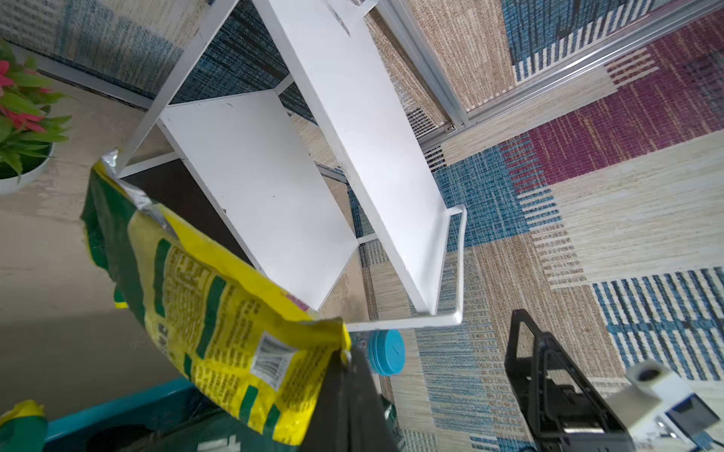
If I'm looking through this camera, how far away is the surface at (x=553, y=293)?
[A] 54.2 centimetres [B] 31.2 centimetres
A

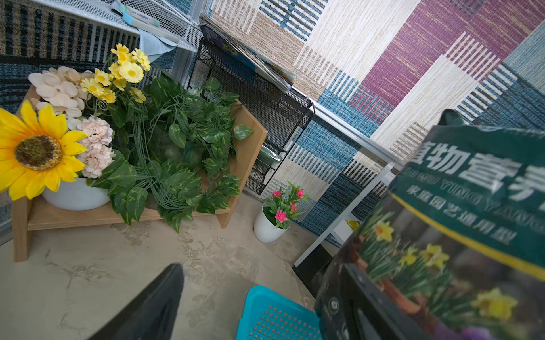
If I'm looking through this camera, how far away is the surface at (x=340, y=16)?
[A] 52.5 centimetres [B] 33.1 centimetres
A

